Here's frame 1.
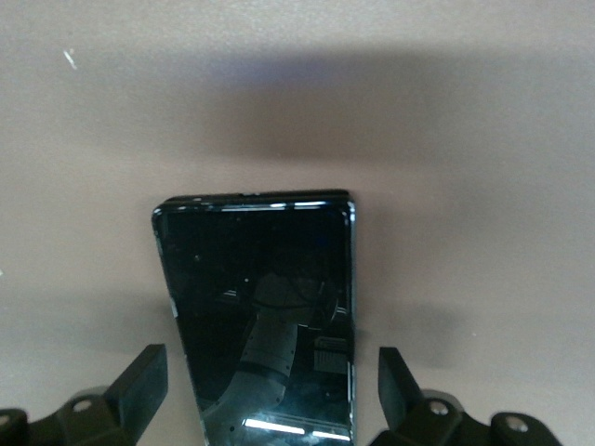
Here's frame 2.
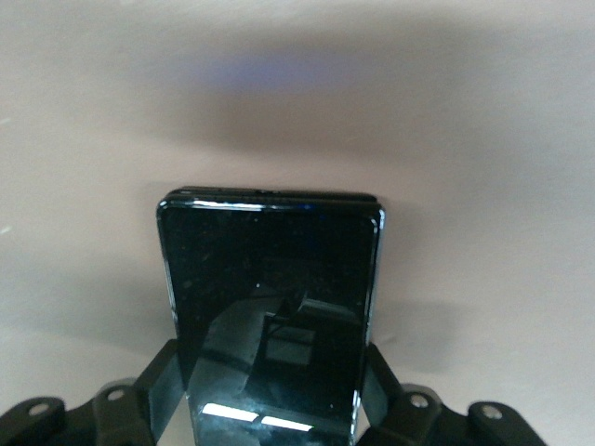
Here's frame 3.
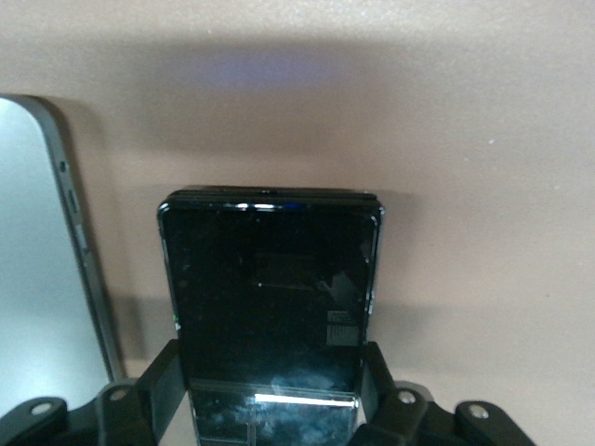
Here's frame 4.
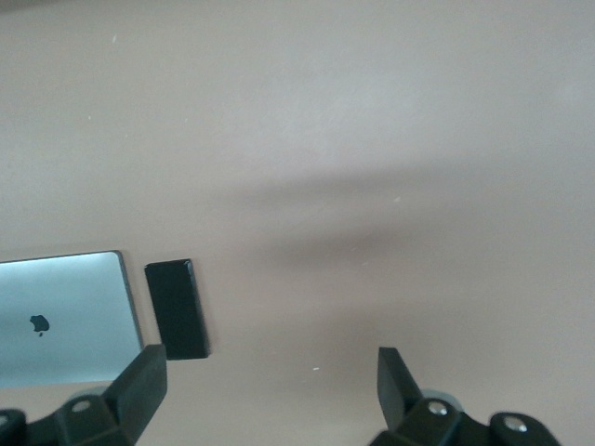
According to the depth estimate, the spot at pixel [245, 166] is 495 mm from the camera.
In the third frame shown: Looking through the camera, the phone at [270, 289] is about 122 mm away.
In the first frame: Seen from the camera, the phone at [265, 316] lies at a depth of 139 mm.
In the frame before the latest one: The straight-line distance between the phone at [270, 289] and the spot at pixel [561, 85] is 109 mm.
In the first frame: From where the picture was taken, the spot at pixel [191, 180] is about 130 mm away.
